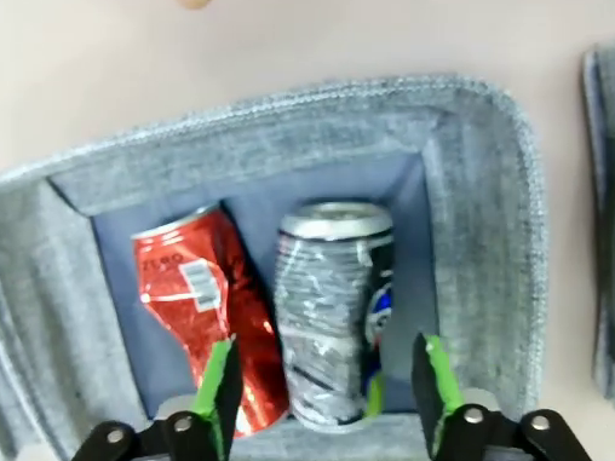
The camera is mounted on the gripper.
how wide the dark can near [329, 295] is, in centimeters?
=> 5.1
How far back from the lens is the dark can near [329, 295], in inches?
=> 7.5
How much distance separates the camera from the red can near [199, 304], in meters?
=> 0.221
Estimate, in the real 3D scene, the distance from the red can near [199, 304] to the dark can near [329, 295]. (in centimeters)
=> 7.1
